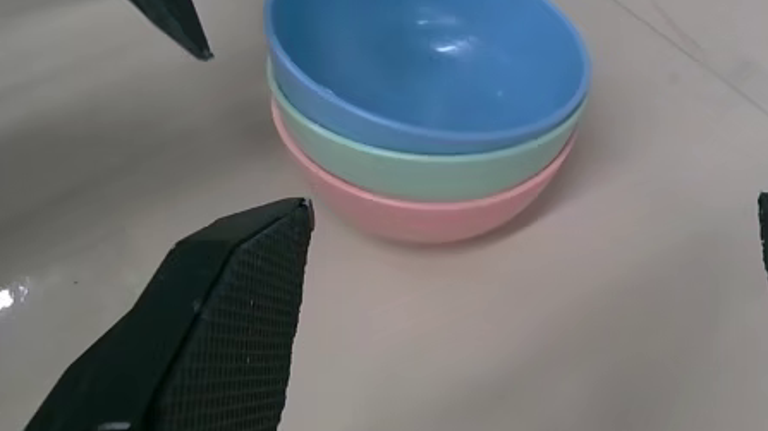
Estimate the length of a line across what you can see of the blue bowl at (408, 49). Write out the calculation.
Real size ≈ 13.1 cm
Edge pixels: (270, 49), (585, 49)
Size in pixels = 585 - 270 = 315 px
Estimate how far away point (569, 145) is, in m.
0.289
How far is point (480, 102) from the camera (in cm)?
33.0
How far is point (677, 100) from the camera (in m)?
0.386
